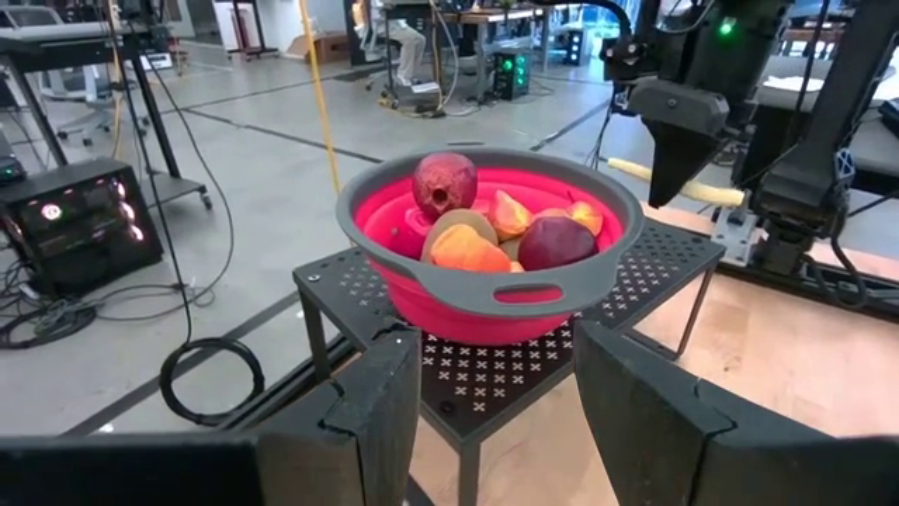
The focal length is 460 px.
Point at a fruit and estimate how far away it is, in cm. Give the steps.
Pixel: (444, 177)
Edges: (413, 186), (476, 186)
Size in the image = 476 - 413 = 63 px
Real size: about 4.3 cm
Depth = focal length * real size / size in the image = 460 * 4.3 / 63 = 31.4 cm
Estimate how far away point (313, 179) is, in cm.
312.7
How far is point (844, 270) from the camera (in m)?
0.58
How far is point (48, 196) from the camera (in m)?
1.85
